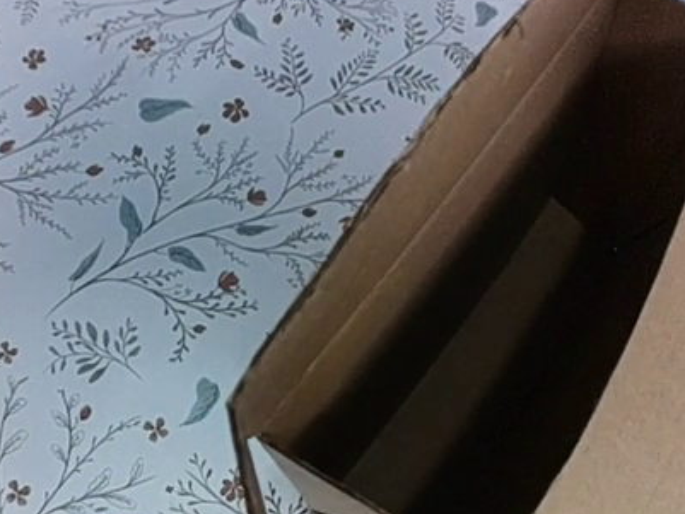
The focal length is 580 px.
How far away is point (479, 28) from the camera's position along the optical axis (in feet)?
1.366

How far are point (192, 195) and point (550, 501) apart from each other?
0.852 ft

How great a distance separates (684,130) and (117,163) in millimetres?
310

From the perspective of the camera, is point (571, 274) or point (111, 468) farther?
point (571, 274)

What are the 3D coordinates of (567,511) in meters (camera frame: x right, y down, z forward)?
(0.054, 0.058, 0.121)

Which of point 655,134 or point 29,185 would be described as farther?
point 29,185

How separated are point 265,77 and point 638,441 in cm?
30.6

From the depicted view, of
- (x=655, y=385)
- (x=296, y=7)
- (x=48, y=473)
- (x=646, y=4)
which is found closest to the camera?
(x=655, y=385)

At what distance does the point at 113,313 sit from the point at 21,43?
0.205 m

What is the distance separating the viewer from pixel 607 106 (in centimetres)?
28.5

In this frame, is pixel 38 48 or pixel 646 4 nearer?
pixel 646 4

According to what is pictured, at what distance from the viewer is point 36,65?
13.07 inches

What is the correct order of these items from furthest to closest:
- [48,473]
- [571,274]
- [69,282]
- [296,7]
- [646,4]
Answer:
1. [296,7]
2. [571,274]
3. [69,282]
4. [48,473]
5. [646,4]

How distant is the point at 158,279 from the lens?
304 mm

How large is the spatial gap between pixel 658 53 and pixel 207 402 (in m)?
0.288

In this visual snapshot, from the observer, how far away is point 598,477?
0.415ft

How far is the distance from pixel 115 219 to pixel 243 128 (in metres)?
0.095

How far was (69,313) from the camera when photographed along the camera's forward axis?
28.7 centimetres

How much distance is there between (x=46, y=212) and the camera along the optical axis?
30.2cm

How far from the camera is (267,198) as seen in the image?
333mm

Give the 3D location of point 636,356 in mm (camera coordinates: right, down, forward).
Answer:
(78, 24, 139)

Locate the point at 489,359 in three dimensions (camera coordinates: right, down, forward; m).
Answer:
(0.080, 0.054, 0.305)

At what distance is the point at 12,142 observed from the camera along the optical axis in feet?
1.022
